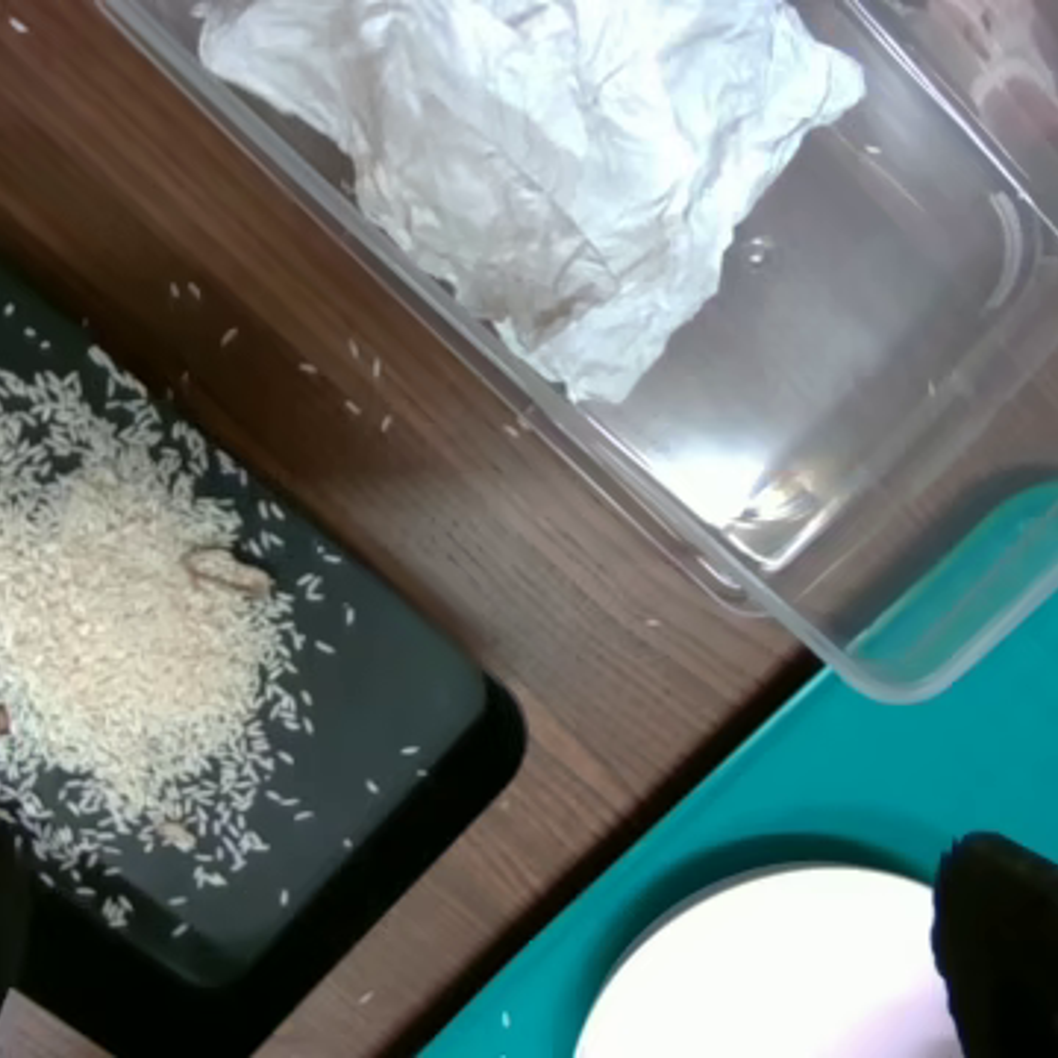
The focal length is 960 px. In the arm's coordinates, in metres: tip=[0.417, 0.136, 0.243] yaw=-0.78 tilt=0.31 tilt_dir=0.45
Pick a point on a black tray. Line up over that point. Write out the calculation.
Black tray: at (160, 985)
Spot straight below the gripper: (408, 510)
Gap right in the image: about -0.096 m
Gap up in the image: about -0.185 m
Image right, in the arm's axes = (cos(yaw), sin(yaw)) = (cos(-0.78), sin(-0.78)) = (0.711, -0.703)
Image up, in the arm's axes = (-sin(yaw), cos(yaw)) = (0.703, 0.711)
Move = gap right * image right + gap up * image up = -0.096 * (0.711, -0.703) + (-0.185) * (0.703, 0.711) = (-0.198, -0.064) m
Target = tip + move = (0.417, 0.136) + (-0.198, -0.064) = (0.219, 0.072) m
Distance to move = sqrt((-0.198)^2 + (-0.064)^2) = 0.208 m
Lined up to begin with (within 0.02 m)? 0.208 >= 0.02, so no
